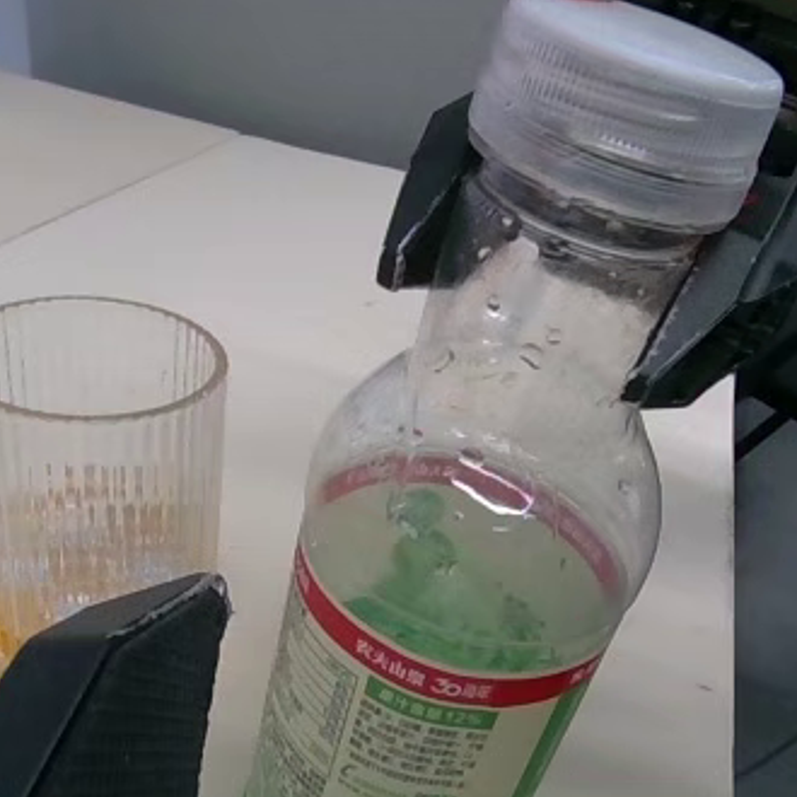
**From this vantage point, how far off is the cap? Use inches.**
~4.7 inches

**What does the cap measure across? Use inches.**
~1.5 inches

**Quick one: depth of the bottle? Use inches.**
~6.1 inches

